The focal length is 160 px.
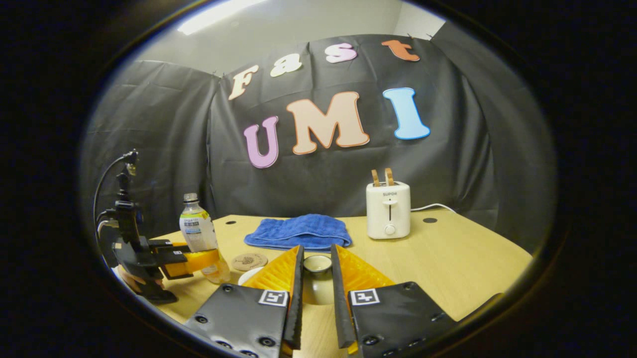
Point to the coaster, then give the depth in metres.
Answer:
[249, 260], 0.334 metres

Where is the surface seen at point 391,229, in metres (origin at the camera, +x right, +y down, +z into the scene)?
(0.194, 0.142, 0.387)

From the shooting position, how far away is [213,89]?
0.94m

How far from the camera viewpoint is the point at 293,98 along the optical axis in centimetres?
81.0

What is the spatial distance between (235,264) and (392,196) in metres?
0.45

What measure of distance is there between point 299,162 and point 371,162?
369mm

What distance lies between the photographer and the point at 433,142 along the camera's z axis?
1.805 feet

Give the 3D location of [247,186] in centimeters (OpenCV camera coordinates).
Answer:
(-47.3, 2.5, 96.2)

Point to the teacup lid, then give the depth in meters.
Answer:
(317, 266), 0.115 meters

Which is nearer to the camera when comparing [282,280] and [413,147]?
[282,280]

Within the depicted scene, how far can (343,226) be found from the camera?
51.2 cm

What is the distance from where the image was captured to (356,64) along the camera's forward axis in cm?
66.7

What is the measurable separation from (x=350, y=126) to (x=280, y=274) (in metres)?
0.76

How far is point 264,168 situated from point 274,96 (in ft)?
1.76

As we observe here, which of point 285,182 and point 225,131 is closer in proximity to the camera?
point 285,182

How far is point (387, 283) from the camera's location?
0.07 metres

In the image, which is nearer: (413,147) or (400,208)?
(400,208)

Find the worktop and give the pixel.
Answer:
(448, 259)

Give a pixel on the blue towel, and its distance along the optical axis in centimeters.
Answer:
(298,231), 45.3 centimeters

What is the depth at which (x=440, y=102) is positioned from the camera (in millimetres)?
493

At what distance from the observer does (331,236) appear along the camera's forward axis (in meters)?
0.42
